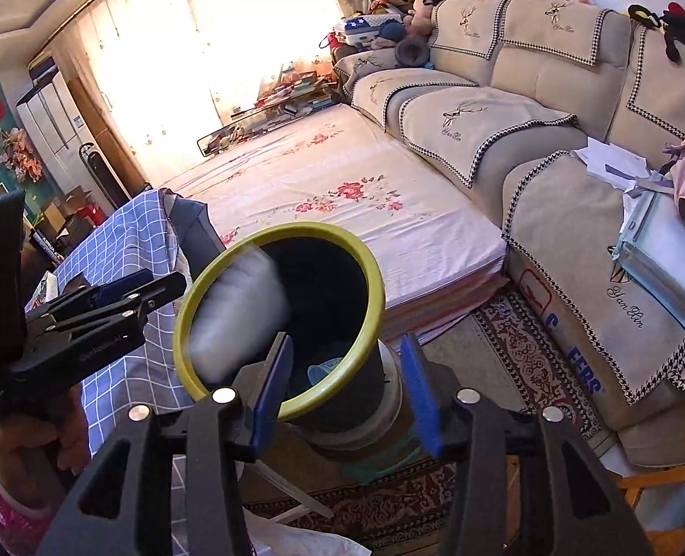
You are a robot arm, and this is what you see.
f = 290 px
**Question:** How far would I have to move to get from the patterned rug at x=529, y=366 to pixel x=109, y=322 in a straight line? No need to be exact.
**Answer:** ~987 mm

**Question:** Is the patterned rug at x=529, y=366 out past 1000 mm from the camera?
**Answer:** Nope

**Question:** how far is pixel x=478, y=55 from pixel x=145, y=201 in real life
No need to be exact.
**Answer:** ~1710 mm

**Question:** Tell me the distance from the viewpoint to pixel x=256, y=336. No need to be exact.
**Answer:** ~344 mm

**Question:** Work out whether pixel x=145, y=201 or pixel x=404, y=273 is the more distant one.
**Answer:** Pixel x=404, y=273

